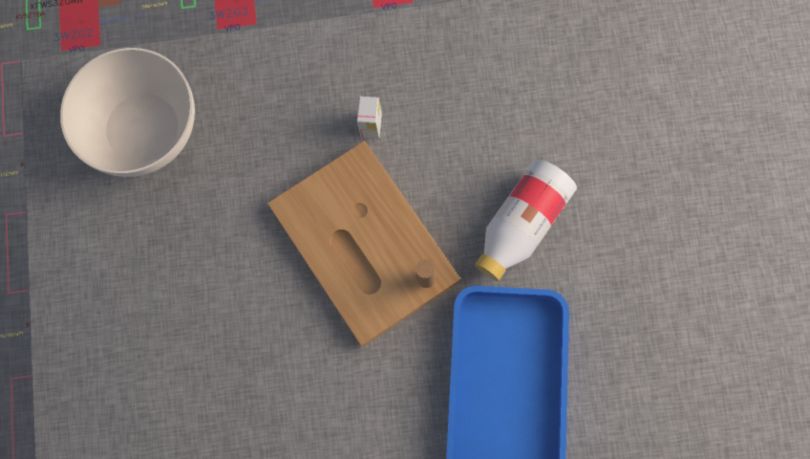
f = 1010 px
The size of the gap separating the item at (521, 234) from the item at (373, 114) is 16 cm.
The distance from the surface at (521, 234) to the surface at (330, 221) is 21 cm.
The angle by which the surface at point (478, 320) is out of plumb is 90 degrees.
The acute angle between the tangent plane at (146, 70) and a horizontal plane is 60 degrees.
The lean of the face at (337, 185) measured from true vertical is 90 degrees.
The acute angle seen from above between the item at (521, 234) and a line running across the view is 55 degrees.
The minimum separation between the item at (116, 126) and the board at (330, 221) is 11 cm.
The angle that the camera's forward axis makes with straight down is 14 degrees.
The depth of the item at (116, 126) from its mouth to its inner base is 6 cm.
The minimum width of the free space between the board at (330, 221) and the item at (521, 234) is 2 cm.
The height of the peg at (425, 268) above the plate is 5 cm.
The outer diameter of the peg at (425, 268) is 2 cm.
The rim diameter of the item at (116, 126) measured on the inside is 14 cm.
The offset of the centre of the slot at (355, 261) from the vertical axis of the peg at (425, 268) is 8 cm.
